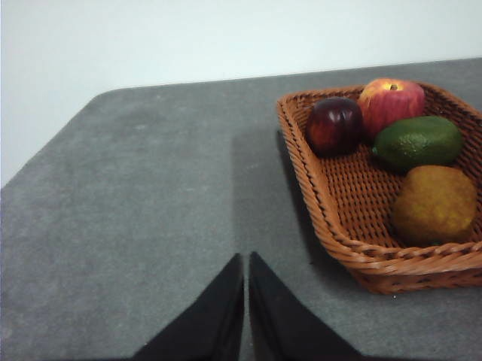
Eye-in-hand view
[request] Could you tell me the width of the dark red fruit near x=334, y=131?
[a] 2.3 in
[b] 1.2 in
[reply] [a]
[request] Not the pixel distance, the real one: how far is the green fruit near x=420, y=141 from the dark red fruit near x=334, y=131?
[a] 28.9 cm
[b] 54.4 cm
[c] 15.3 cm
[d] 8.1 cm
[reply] [d]
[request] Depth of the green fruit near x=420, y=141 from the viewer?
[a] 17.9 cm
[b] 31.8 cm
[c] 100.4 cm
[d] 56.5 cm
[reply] [b]
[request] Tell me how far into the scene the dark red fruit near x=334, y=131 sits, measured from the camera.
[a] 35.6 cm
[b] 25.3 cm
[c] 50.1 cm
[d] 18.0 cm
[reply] [a]
